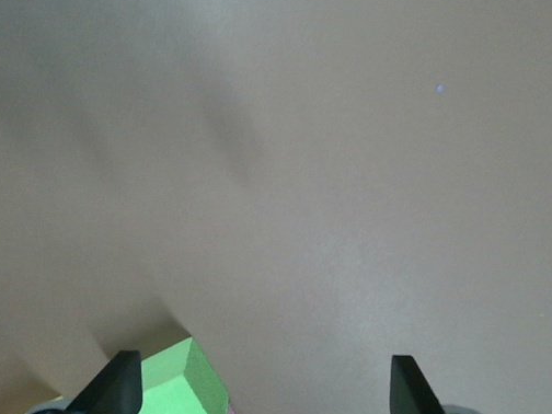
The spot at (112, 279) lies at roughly 13.1 in from the camera.
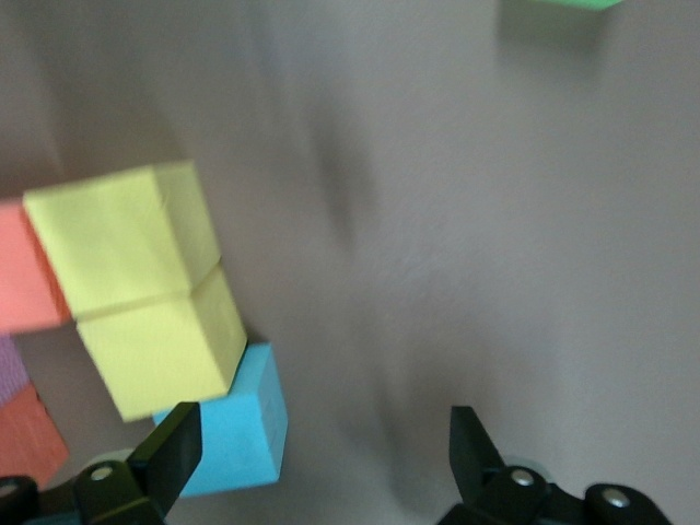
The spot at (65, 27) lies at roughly 8.8 in from the camera.
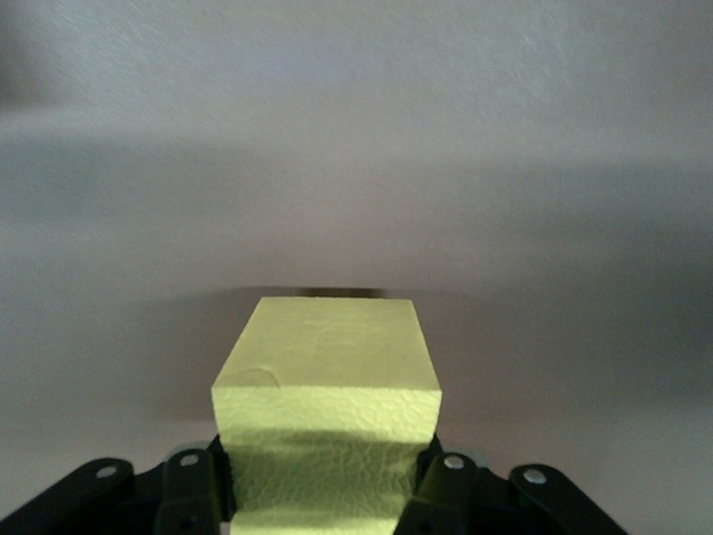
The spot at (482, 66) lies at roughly 6.4 in from the camera.
